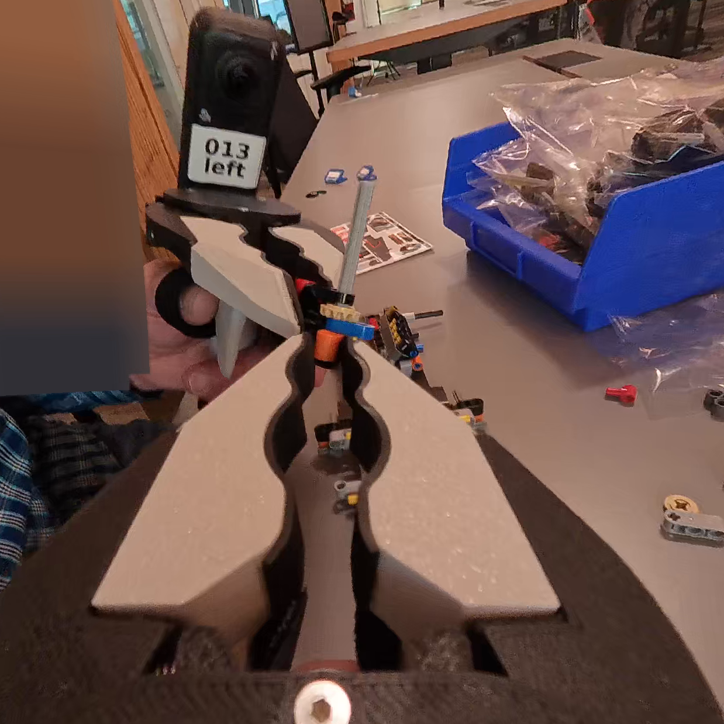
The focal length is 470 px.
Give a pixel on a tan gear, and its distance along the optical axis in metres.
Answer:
(341, 311), 0.144 metres

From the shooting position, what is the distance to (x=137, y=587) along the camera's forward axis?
0.061 metres

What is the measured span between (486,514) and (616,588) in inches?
0.78

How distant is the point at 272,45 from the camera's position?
0.747 ft

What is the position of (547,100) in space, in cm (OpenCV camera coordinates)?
(13.7, -19.5, 38.2)

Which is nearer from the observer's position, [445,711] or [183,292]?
[445,711]

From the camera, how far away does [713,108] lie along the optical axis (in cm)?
32.6

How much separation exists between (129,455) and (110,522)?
1.283 feet

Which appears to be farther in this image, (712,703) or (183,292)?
(183,292)

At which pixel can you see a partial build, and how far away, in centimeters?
(395,329), 34.5 centimeters

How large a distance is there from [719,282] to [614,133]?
130mm

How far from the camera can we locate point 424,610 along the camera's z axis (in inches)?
2.61

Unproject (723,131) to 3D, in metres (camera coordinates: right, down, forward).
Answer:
(0.219, -0.139, 0.317)

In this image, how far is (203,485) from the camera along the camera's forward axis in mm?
79

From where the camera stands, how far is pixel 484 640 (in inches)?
2.35

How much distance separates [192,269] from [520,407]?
8.45 inches

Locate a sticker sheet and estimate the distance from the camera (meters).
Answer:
(380, 241), 0.555 meters

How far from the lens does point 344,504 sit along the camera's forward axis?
0.866ft

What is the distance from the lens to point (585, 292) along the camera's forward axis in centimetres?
32.0

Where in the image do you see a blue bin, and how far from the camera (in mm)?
(678, 226), 311 mm
